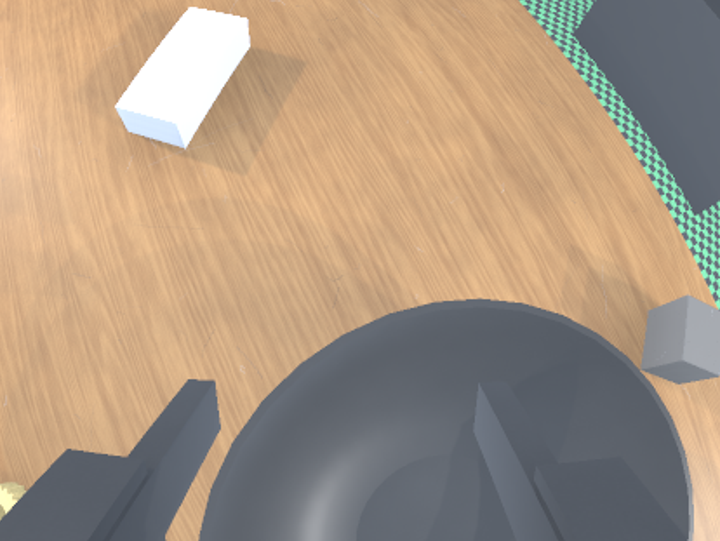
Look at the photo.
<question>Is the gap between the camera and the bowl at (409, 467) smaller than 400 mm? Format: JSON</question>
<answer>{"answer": true}</answer>
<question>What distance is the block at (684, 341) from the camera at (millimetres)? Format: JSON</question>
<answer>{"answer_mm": 199}</answer>
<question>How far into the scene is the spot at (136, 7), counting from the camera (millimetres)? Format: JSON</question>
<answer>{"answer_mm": 273}</answer>
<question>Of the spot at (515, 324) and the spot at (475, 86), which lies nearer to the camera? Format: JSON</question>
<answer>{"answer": "spot at (515, 324)"}</answer>
